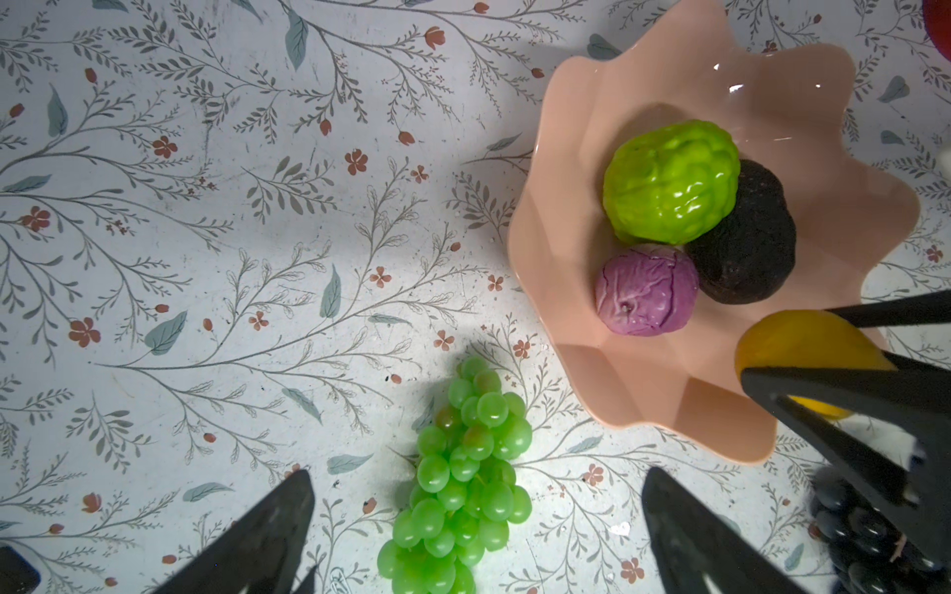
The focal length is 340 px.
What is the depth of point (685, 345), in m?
0.24
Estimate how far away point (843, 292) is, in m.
0.22
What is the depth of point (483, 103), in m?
0.25
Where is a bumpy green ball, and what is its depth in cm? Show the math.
Pixel: (671, 174)
Endpoints: (655, 131), (690, 241)
Span in pixels = √((690 − 655)² + (241 − 131)²) = 115 px
Real span ≈ 6.3 cm
Depth = focal length × real span ÷ span in pixels = 340 × 6.3 ÷ 115 = 18.6 cm
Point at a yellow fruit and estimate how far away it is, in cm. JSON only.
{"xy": [797, 337], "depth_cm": 16.2}
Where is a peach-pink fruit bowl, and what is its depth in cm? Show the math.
Pixel: (774, 97)
Endpoints: (625, 426), (771, 53)
Span in pixels = √((771 − 625)² + (426 − 53)²) = 401 px
Real span ≈ 23.9 cm
Depth = focal length × real span ÷ span in pixels = 340 × 23.9 ÷ 401 = 20.3 cm
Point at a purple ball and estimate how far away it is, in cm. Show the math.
Pixel: (645, 289)
Endpoints: (647, 244), (647, 336)
Span in pixels = 336 − 244 = 92 px
Real span ≈ 5.2 cm
Depth = focal length × real span ÷ span in pixels = 340 × 5.2 ÷ 92 = 19.2 cm
